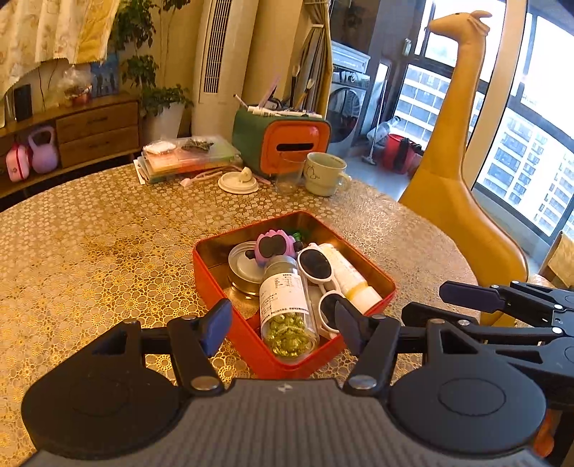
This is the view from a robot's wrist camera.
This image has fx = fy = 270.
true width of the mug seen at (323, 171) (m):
0.103
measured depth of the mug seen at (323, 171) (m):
0.534
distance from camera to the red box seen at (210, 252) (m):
0.325
